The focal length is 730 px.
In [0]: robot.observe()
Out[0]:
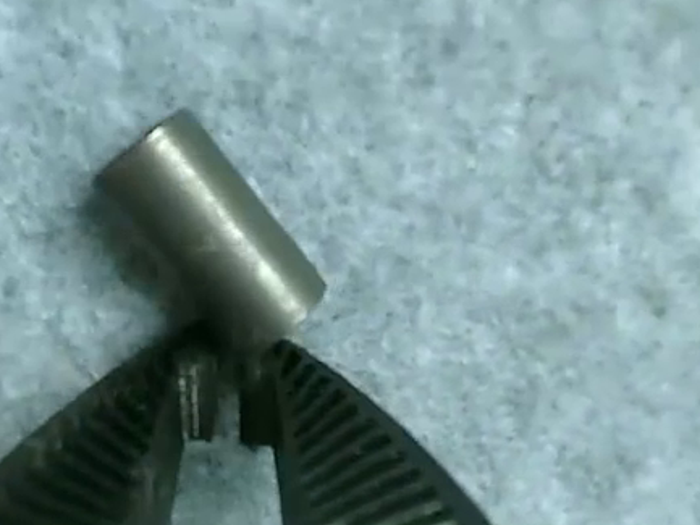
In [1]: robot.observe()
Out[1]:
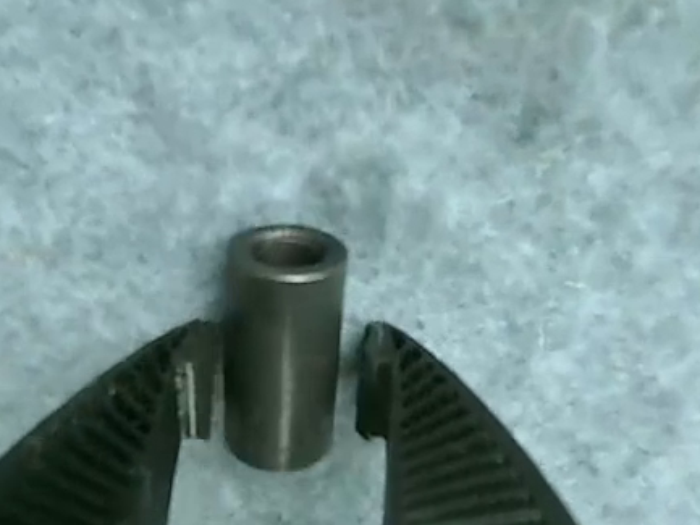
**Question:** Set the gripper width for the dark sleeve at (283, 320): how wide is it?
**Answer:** 1.7 centimeters

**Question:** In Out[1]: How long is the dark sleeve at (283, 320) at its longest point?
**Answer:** 3.8 centimeters

